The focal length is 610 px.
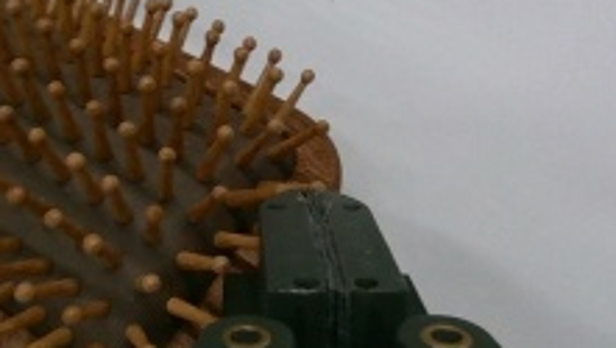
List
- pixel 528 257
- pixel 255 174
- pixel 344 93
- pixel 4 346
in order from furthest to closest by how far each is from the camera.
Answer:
pixel 344 93 > pixel 528 257 > pixel 255 174 > pixel 4 346

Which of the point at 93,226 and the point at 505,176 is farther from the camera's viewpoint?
the point at 505,176

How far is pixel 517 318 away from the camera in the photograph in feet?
0.432

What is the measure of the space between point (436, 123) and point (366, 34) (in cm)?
3.6

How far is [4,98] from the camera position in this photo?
117 millimetres

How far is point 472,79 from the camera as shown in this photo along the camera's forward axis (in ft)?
0.560

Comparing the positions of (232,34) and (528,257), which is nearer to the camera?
(528,257)

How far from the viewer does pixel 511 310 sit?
133mm

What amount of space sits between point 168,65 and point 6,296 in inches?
2.06

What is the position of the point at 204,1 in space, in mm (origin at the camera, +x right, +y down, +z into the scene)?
(-31, -51, 180)

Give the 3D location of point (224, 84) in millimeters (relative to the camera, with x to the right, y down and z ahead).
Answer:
(-17, -18, 123)

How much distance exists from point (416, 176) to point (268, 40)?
5.8 cm

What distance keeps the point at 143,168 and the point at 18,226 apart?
0.024 meters

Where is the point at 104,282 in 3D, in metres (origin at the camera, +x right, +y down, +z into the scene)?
(-0.034, 0.018, 0.097)

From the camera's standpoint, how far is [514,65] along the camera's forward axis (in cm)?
17.5

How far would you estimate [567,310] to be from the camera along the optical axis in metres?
0.134

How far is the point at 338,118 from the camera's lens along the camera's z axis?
15.9 cm

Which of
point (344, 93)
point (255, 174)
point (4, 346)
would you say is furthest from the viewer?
point (344, 93)

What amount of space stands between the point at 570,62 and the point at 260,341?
5.69 inches

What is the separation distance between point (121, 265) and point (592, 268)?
4.07 inches

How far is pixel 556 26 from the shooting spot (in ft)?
0.608

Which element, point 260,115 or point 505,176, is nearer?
point 260,115

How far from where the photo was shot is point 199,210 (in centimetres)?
10.3
